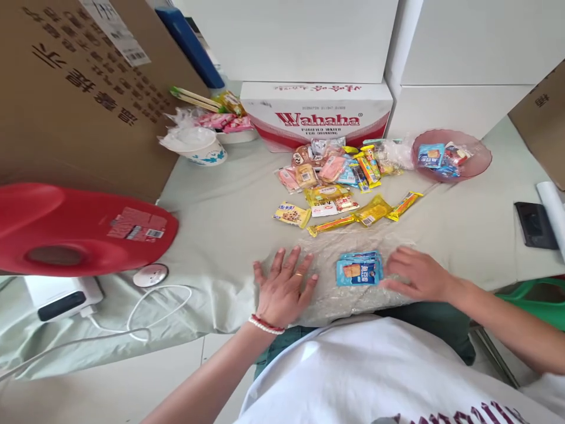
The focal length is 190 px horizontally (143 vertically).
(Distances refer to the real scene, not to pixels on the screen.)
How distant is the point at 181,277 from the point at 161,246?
0.097m

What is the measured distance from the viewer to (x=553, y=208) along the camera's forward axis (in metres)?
0.259

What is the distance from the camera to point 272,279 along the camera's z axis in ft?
1.246

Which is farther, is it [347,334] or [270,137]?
[270,137]

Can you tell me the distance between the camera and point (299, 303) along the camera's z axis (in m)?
0.344

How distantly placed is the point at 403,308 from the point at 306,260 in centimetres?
26.3

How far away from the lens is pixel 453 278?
0.224 metres

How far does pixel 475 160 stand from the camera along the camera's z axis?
38.5cm

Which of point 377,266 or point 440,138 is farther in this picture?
point 440,138

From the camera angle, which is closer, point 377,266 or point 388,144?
point 377,266

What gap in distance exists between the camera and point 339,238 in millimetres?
413

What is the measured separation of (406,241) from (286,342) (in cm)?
36.5

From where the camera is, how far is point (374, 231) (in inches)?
15.50

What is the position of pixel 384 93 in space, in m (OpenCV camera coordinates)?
(0.219, -0.360, 0.372)

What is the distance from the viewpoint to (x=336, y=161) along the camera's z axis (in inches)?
18.07

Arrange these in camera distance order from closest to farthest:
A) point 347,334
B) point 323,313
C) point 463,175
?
1. point 347,334
2. point 323,313
3. point 463,175

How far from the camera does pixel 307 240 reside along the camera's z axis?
1.443 feet

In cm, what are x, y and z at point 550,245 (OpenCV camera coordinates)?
(65.1, 11.6, 25.5)

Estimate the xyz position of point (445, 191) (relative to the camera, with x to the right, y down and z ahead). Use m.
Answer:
(0.428, -0.076, 0.392)

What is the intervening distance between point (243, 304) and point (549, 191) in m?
0.847

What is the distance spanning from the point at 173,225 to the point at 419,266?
1.747ft

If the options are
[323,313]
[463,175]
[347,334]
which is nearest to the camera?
[347,334]

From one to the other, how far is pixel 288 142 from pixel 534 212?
32.75 inches
